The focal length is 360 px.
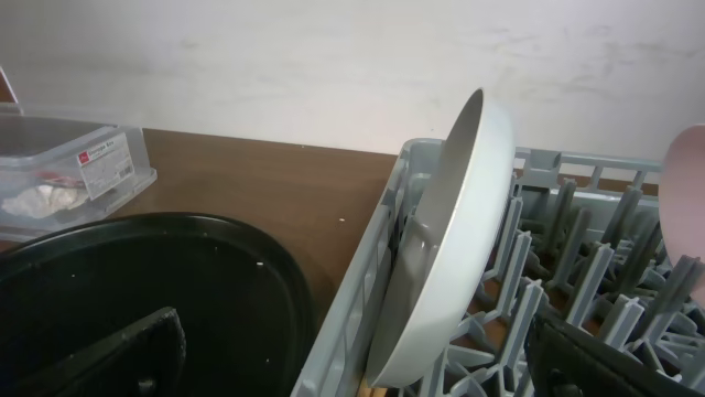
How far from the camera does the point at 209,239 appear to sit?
40.6cm

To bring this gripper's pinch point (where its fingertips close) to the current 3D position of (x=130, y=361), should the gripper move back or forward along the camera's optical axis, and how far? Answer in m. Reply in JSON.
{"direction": "back", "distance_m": 0.020}

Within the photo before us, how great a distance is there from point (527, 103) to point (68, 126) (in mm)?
714

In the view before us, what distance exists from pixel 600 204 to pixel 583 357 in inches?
15.11

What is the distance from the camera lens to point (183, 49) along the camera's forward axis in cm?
66.3

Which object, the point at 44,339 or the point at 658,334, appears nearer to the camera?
the point at 658,334

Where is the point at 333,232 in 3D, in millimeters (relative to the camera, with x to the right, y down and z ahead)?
(-20, 42, 433)

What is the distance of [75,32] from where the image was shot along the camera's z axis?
71.1 cm

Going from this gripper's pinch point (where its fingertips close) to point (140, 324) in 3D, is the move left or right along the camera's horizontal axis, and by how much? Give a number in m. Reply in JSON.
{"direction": "left", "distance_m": 0.047}

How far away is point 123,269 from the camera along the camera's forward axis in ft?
1.21

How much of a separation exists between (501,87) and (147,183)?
55.6cm

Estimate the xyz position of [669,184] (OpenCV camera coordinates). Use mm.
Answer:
(239, -9, 265)

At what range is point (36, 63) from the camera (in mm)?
777

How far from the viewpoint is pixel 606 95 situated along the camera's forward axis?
51.1 cm

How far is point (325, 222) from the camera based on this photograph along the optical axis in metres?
0.45

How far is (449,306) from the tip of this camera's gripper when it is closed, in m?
0.07

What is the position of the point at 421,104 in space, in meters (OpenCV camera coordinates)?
(0.119, -0.154, 0.590)

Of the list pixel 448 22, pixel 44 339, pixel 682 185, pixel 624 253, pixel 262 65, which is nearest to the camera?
pixel 682 185

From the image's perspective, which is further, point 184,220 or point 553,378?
point 184,220

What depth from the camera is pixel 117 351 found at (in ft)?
0.23

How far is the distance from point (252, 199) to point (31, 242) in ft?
0.80

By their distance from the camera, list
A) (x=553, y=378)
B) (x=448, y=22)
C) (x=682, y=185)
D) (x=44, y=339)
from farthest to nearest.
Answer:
(x=448, y=22) > (x=44, y=339) > (x=682, y=185) > (x=553, y=378)

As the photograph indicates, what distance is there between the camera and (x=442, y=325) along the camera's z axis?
15.0 centimetres

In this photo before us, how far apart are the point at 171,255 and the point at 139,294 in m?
0.06

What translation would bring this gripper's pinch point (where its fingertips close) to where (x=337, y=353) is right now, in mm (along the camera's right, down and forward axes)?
(-6, 45, 87)

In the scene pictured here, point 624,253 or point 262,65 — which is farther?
point 262,65

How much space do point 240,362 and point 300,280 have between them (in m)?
0.08
